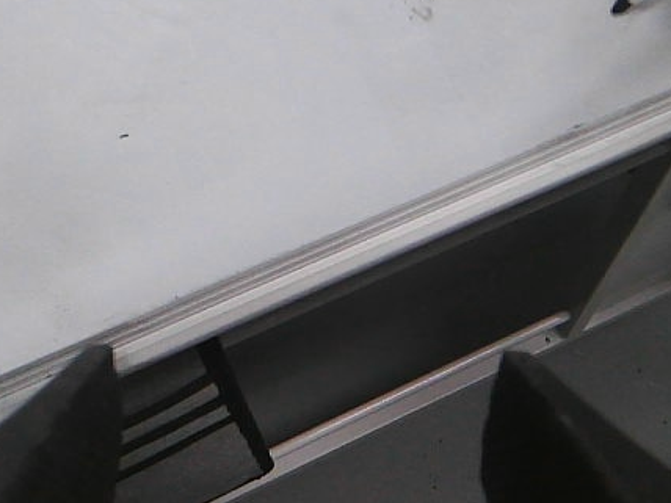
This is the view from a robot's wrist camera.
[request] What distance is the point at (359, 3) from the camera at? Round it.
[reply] About 27 cm.
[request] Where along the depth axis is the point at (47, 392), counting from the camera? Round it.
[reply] About 9 cm.
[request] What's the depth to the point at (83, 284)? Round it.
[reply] About 28 cm.
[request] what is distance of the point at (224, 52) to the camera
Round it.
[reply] About 26 cm.
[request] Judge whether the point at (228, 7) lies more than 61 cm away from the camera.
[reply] Nope.
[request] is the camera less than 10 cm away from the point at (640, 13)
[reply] Nope.
